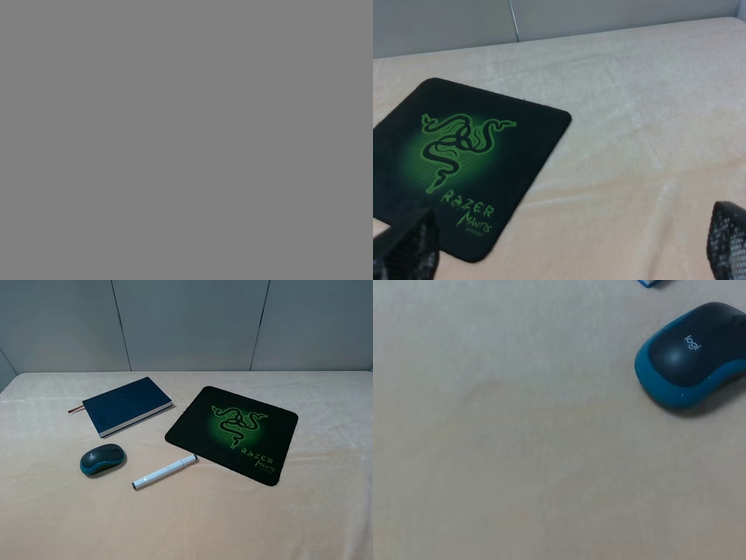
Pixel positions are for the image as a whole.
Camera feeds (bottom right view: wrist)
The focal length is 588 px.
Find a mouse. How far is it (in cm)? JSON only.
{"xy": [703, 354], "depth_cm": 37.9}
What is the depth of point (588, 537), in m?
0.351
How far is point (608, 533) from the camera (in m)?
0.352
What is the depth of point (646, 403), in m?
0.397
